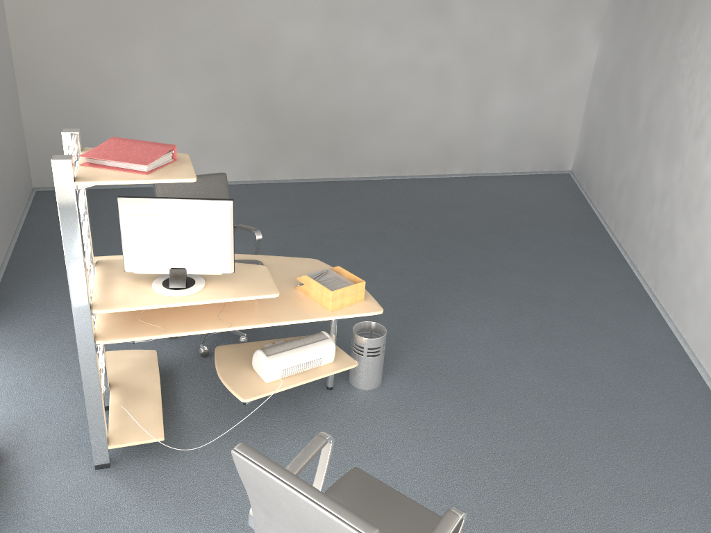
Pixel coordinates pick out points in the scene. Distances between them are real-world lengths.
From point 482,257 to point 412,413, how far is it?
8.35ft

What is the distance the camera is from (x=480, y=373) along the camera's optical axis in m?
4.03

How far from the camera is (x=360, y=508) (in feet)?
7.29

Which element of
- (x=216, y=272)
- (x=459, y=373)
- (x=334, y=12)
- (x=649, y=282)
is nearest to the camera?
(x=216, y=272)

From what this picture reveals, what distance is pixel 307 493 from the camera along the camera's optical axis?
1607 mm

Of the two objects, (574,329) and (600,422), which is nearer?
(600,422)

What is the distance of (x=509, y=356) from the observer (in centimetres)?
425

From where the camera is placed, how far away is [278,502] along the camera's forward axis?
1.73 meters

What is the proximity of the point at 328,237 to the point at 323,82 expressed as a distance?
223cm

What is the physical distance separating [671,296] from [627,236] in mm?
1348

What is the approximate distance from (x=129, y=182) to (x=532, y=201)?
589 cm

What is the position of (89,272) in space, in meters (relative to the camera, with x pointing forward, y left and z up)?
(3.07, 1.33, -0.03)

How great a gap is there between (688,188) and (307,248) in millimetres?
3220

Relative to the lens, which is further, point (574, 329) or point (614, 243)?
point (614, 243)

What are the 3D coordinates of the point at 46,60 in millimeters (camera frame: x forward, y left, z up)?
(6213, 3114, 2077)

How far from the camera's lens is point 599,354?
4359 millimetres

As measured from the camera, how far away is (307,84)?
7156mm

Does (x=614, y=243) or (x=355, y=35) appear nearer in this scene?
(x=614, y=243)

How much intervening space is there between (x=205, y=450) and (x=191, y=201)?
131cm

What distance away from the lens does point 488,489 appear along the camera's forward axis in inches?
122

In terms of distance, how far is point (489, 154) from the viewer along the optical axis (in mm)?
8344

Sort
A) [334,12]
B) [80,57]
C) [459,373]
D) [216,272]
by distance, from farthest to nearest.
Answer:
[334,12] → [80,57] → [459,373] → [216,272]

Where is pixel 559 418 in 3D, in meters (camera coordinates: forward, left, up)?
(3.66, -1.21, -0.91)
